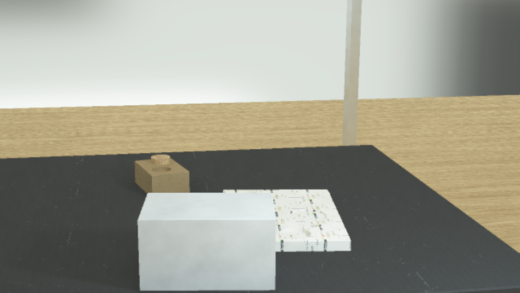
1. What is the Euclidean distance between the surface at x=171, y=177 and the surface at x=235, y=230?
About 35.2 centimeters
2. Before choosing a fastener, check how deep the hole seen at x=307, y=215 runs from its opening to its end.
About 0.3 centimeters
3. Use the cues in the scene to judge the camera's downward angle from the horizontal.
About 14 degrees
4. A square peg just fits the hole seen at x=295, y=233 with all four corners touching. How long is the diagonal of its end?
About 4.0 centimeters
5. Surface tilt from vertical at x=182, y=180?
About 0 degrees
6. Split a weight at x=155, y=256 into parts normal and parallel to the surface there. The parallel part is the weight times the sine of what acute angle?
About 90 degrees
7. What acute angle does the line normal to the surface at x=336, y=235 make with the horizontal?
About 90 degrees
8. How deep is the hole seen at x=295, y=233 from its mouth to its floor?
About 0.5 centimeters
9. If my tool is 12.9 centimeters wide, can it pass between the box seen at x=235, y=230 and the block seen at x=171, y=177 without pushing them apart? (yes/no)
Yes
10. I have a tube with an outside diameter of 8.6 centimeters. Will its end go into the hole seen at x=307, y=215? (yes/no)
No
